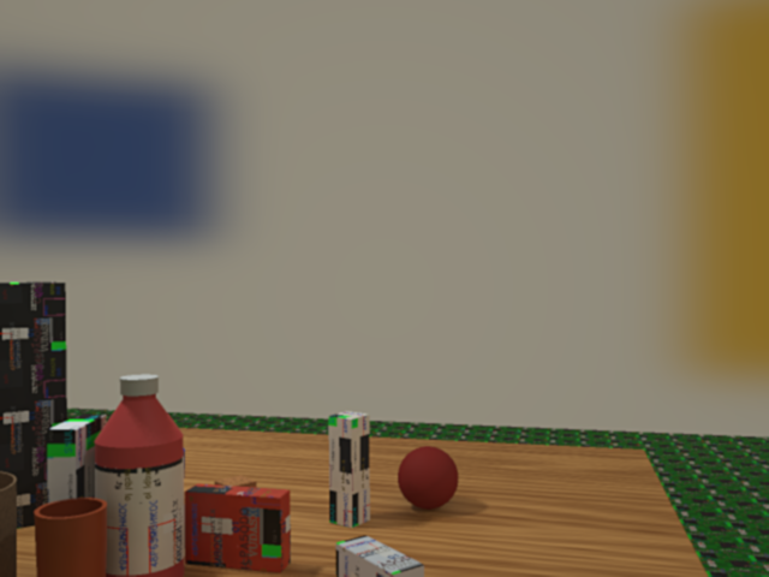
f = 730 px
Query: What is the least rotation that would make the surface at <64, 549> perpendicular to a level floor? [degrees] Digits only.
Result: 1
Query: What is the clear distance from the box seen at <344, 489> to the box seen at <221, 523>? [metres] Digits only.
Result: 0.098
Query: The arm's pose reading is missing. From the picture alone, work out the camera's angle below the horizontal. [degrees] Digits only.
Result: 1
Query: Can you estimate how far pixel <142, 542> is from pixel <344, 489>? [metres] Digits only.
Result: 0.211
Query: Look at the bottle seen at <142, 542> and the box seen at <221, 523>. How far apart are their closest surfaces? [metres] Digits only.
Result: 0.003
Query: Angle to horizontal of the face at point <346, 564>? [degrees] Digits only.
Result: 90
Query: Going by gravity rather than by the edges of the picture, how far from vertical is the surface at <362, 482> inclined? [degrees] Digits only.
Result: 0
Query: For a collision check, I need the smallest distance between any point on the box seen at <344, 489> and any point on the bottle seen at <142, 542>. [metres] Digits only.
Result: 0.159
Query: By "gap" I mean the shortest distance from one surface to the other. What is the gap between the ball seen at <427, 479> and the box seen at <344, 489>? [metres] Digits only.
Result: 0.041
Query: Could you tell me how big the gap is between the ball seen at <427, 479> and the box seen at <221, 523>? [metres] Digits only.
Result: 0.163
